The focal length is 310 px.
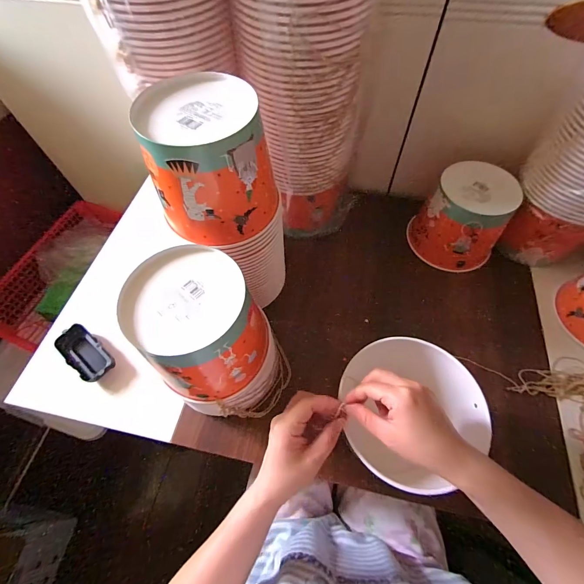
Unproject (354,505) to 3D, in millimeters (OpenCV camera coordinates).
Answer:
(108, 370, 539)

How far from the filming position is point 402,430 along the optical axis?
284mm

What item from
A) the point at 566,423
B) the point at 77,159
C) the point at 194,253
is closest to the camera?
the point at 194,253

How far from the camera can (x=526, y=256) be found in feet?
1.97

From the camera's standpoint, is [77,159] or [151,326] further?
[77,159]

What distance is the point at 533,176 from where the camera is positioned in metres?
0.49

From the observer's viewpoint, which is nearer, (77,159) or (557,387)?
(557,387)

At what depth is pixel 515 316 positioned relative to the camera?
21.54 inches

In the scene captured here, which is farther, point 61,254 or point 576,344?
point 61,254

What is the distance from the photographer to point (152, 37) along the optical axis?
1.174 ft

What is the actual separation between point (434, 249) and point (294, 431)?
437 mm

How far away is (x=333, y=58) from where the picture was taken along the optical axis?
1.188 feet

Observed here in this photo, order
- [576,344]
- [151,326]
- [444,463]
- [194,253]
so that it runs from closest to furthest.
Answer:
[444,463], [151,326], [194,253], [576,344]

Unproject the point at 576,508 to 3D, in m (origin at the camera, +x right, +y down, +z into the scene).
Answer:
(0.384, 0.292, 0.418)

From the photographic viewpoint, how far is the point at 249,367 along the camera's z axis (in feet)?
1.26

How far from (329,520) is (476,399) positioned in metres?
0.34

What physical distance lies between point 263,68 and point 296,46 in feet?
0.15

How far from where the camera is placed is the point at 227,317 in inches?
12.25

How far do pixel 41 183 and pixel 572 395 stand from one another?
1400mm

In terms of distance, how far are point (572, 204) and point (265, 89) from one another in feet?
1.55

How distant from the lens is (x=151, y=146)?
0.30m

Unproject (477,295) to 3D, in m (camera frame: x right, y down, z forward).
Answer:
(0.343, 0.007, 0.573)

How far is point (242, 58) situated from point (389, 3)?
34.9 centimetres
